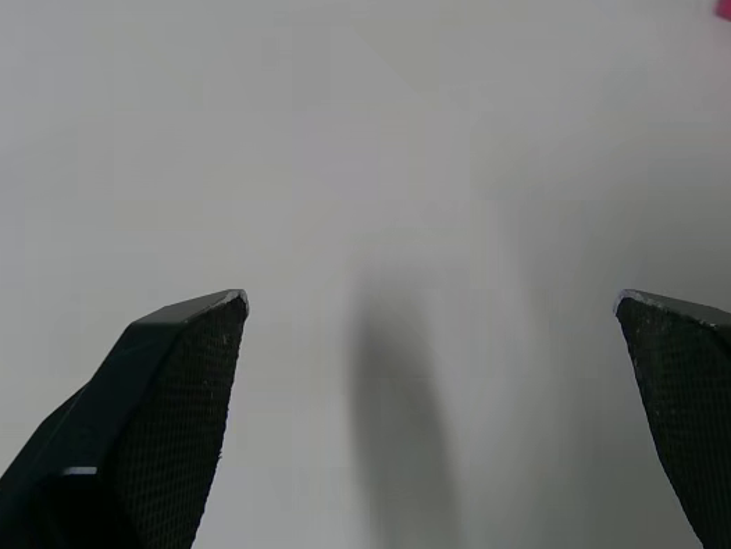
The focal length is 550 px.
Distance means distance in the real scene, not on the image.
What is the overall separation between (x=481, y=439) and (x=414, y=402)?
18 mm

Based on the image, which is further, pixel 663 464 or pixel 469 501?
pixel 469 501

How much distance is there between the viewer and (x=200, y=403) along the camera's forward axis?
77mm

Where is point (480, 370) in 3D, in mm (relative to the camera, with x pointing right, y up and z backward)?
(28, -23, -132)

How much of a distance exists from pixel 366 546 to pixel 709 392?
0.271 ft

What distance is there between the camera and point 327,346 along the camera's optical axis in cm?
14.2

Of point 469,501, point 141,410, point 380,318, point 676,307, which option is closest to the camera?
point 141,410

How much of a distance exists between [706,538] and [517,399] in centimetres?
5.7

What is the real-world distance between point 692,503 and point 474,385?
0.196ft

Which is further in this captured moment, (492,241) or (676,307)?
(492,241)

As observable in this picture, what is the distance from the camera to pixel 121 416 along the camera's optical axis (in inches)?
2.33

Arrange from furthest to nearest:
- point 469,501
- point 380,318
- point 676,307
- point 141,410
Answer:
1. point 380,318
2. point 469,501
3. point 676,307
4. point 141,410

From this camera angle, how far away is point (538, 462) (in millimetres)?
120

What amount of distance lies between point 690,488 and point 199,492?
0.069 meters

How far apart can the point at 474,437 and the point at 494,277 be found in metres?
0.040

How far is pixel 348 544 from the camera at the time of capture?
123 mm

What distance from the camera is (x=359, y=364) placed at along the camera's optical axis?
0.139 m

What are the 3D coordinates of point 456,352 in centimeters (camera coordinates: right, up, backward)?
(2.3, -1.9, -13.6)

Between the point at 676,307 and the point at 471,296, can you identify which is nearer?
the point at 676,307

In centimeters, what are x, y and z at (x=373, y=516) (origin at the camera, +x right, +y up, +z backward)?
(0.2, -5.5, -12.5)

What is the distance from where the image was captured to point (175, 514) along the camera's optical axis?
69 mm

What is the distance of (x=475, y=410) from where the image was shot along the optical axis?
5.09 inches

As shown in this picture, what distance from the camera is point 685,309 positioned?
0.265 ft
